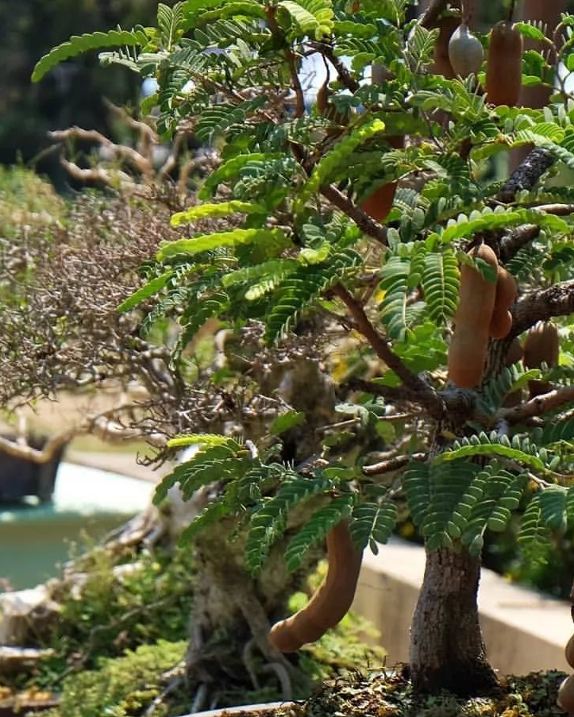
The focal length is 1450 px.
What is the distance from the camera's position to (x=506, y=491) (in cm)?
200

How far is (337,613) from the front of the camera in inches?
93.0

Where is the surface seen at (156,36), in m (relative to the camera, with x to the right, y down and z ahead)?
(-0.20, -0.49, 2.22)

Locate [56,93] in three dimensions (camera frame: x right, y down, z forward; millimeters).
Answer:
(-4818, -5549, 30340)

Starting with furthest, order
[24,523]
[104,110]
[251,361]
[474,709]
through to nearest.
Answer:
[104,110], [24,523], [251,361], [474,709]

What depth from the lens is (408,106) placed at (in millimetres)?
2157

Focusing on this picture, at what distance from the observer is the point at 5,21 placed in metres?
31.4

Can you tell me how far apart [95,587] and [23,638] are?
28cm

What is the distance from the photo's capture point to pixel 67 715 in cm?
407

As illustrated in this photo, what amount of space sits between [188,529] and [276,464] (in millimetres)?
212

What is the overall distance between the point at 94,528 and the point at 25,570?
1.10 feet

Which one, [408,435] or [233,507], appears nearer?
[233,507]

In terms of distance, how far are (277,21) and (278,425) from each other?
737 mm

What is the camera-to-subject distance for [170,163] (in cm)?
410

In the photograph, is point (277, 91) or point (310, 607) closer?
point (310, 607)

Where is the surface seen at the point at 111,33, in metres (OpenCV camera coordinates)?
(-0.27, -0.49, 2.20)

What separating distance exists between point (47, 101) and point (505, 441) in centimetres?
2975

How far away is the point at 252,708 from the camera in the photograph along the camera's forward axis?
2.75 m

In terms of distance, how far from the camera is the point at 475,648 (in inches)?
103

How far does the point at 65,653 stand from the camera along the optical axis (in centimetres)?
467

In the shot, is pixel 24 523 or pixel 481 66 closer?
pixel 481 66

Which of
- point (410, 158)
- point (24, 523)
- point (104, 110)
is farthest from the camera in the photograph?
point (104, 110)

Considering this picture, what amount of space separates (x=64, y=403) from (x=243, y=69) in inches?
194
